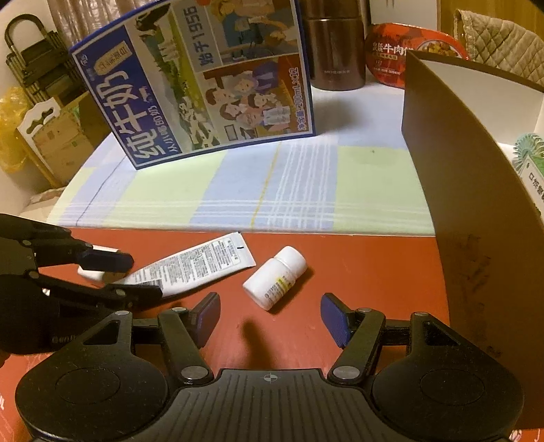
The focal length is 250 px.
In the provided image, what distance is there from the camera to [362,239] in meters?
0.216

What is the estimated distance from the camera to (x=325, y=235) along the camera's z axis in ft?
0.744

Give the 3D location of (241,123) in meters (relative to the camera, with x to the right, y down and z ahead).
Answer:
(-0.038, -0.123, 0.311)

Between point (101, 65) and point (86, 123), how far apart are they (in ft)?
2.910

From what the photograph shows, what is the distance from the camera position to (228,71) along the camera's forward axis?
0.256m

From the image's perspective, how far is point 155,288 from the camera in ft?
0.604

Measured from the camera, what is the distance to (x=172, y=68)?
0.246 meters

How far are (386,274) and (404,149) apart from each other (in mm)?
175

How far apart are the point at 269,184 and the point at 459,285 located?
0.685ft

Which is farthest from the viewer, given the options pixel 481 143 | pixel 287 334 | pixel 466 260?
pixel 287 334

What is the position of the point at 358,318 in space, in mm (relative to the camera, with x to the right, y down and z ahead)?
(35, 39, 94)

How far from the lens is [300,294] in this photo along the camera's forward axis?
19.4 centimetres

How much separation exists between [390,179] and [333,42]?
0.898 feet

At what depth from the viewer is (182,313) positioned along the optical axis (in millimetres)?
95

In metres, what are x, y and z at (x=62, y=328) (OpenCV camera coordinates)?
(-0.101, 0.050, 0.087)

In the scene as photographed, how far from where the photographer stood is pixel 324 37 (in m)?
0.349

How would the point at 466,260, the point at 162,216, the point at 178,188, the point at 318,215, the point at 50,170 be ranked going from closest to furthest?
1. the point at 466,260
2. the point at 318,215
3. the point at 162,216
4. the point at 178,188
5. the point at 50,170

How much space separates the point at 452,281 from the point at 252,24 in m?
0.296

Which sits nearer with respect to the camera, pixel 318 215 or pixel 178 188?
pixel 318 215

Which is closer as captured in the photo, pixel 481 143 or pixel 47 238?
pixel 481 143

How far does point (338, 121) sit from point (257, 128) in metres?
0.118

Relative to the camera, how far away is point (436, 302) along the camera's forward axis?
0.164m

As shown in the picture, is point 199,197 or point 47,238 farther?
point 199,197
